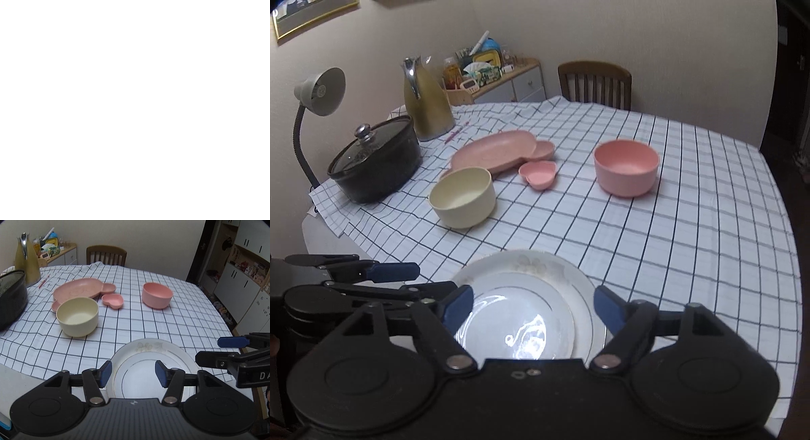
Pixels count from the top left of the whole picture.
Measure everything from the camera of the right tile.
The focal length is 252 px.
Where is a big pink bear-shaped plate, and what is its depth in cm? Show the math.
Position in the image: (496, 152)
Endpoints: (450, 166), (545, 139)
Size in pixels = sqrt((545 - 450)**2 + (166 - 139)**2) = 99 px
Physical size ~ 21.5 cm
Distance from the camera = focal length * physical size / size in pixels = 252 * 21.5 / 99 = 54.7 cm
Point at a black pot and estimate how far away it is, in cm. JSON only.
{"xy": [377, 165], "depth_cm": 47.2}
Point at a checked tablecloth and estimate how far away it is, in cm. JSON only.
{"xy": [675, 237], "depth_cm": 33.0}
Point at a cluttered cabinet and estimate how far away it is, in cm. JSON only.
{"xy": [506, 85], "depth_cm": 105.6}
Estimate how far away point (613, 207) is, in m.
0.392
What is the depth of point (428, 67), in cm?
89.2
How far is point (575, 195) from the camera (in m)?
0.424
